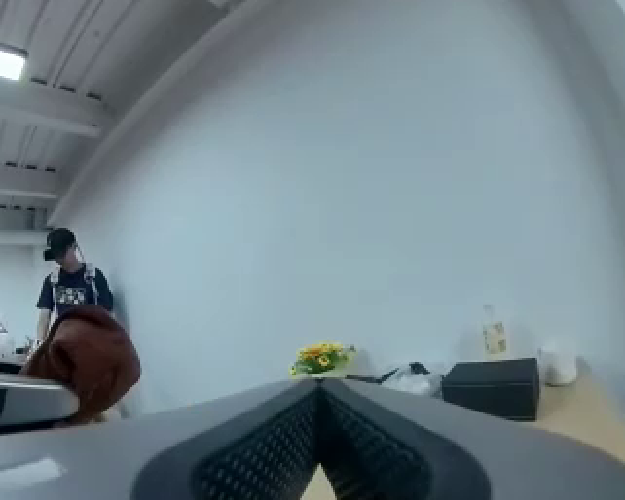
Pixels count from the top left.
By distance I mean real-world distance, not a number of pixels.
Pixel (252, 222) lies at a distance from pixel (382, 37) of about ninety-seven centimetres.
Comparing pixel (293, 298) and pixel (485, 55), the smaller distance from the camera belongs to pixel (485, 55).
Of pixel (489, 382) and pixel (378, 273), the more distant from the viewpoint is pixel (378, 273).
